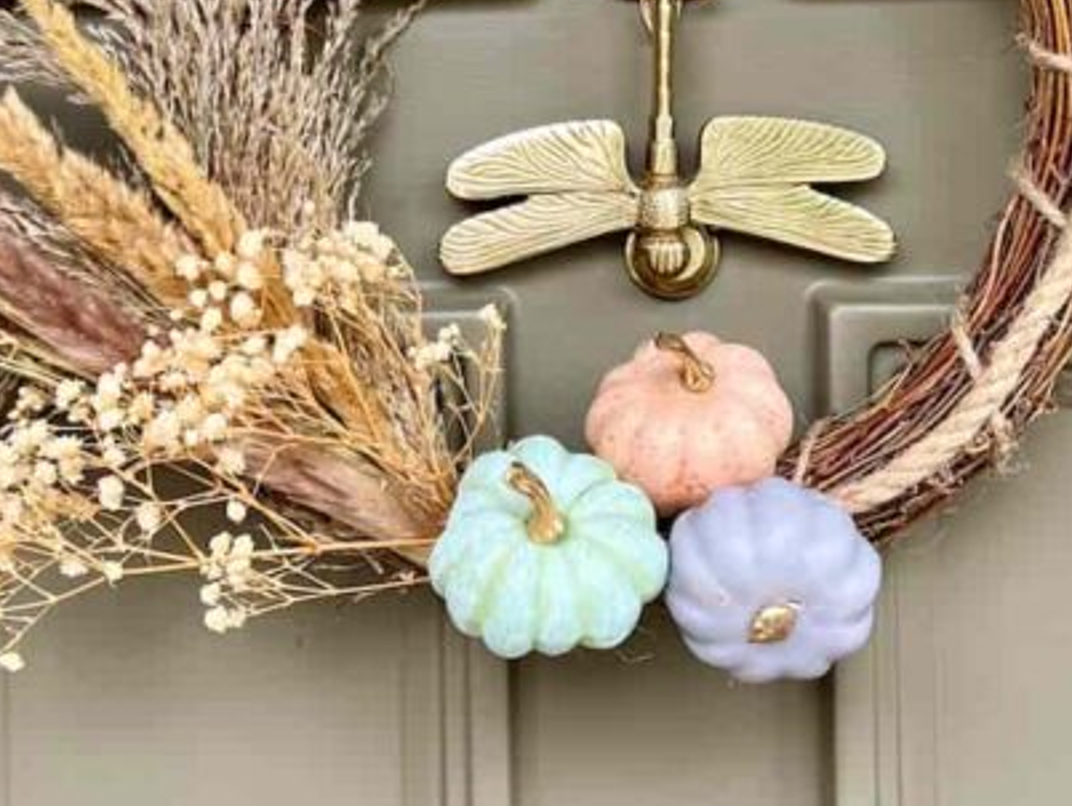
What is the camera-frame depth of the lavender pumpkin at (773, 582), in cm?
72.8
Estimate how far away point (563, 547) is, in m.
0.722
